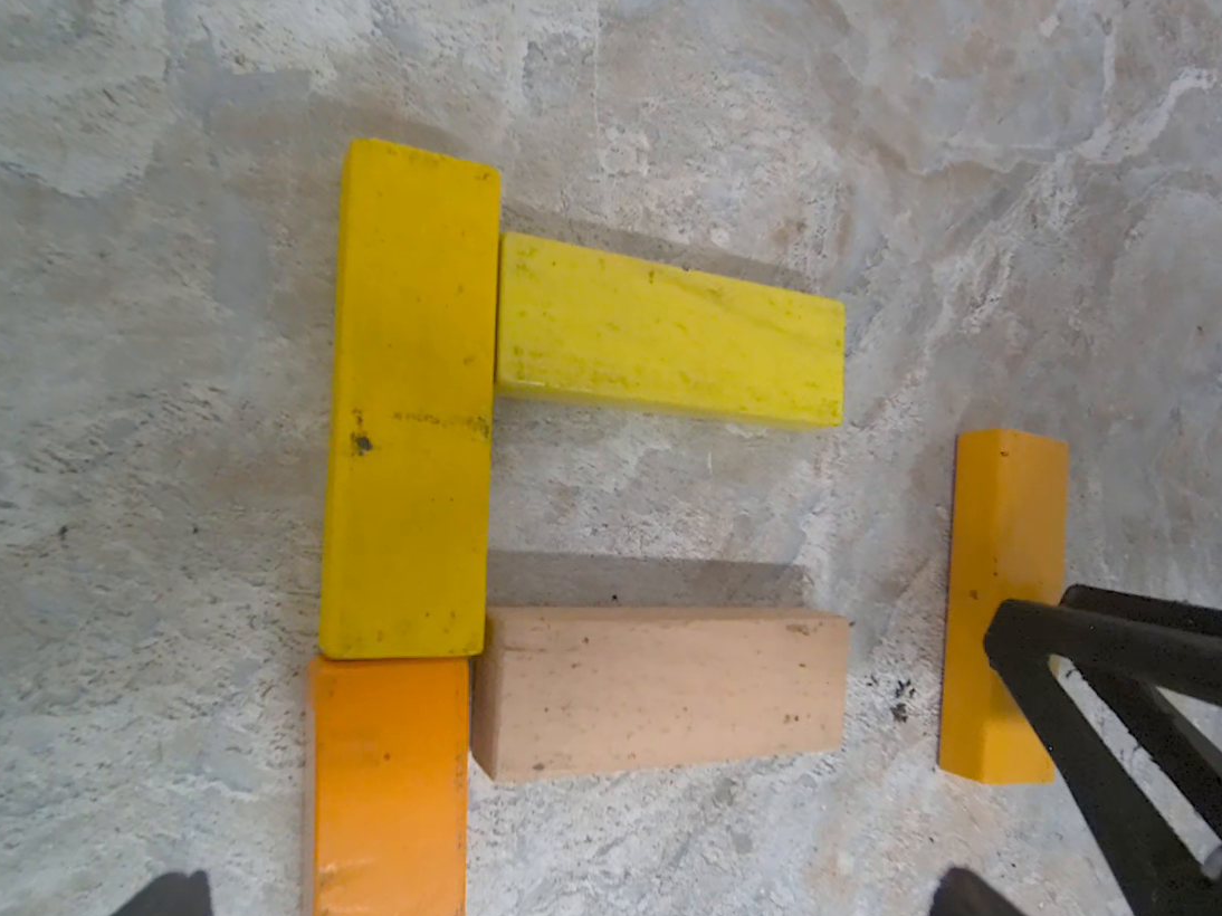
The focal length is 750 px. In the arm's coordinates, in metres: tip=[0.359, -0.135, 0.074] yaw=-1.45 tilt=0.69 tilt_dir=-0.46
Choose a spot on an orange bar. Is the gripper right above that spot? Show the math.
Orange bar: pixel (391, 709)
Spot straight below the gripper: (454, 782)
Offset right in the image ≈ -0.011 m
Offset up in the image ≈ 0.013 m
Image right, in the arm's axes = (cos(yaw), sin(yaw)) = (cos(-1.45), sin(-1.45)) = (0.121, -0.993)
Image up, in the arm's axes = (-sin(yaw), cos(yaw)) = (0.993, 0.121)
Move = offset right × image right + offset up × image up = -0.011 × (0.121, -0.993) + 0.013 × (0.993, 0.121) = (0.012, 0.012) m
Target = tip + move = (0.359, -0.135) + (0.012, 0.012) = (0.371, -0.123) m
Distance to move = √(0.012² + 0.012²) = 0.017 m
Lined up (within 0.02 m)? 0.017 < 0.02, so yes
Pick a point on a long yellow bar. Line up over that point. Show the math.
Long yellow bar: pixel (1010, 468)
Spot straight below the gripper: (454, 782)
Offset right in the image ≈ 0.149 m
Offset up in the image ≈ 0.060 m
Image right, in the arm's axes = (cos(yaw), sin(yaw)) = (cos(-1.45), sin(-1.45)) = (0.121, -0.993)
Image up, in the arm's axes = (-sin(yaw), cos(yaw)) = (0.993, 0.121)
Move = offset right × image right + offset up × image up = 0.149 × (0.121, -0.993) + 0.060 × (0.993, 0.121) = (0.078, -0.141) m
Target = tip + move = (0.359, -0.135) + (0.078, -0.141) = (0.437, -0.276) m
Distance to move = √(0.078² + (-0.141)²) = 0.161 m
Already lined up (within 0.02 m)? 0.161 ≥ 0.02, so no
